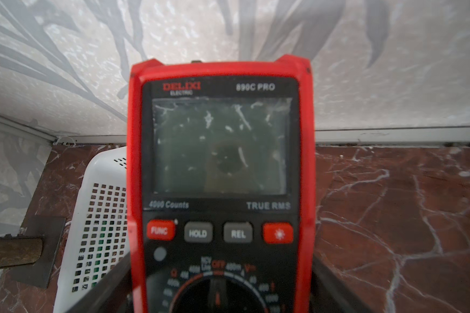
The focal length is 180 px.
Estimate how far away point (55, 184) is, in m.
0.52
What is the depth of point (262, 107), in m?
0.07
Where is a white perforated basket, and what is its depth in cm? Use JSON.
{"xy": [97, 245], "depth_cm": 30.8}
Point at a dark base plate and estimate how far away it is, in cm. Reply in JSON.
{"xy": [47, 227], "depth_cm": 47.5}
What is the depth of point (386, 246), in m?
0.25
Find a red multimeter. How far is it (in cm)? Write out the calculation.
Pixel: (221, 180)
Opposite edges: (127, 184), (314, 184)
Size in the image = 314 - 127 = 187 px
Actual size ~ 7.6 cm
Depth = focal length * actual size / size in the image = 180 * 7.6 / 187 = 7.3 cm
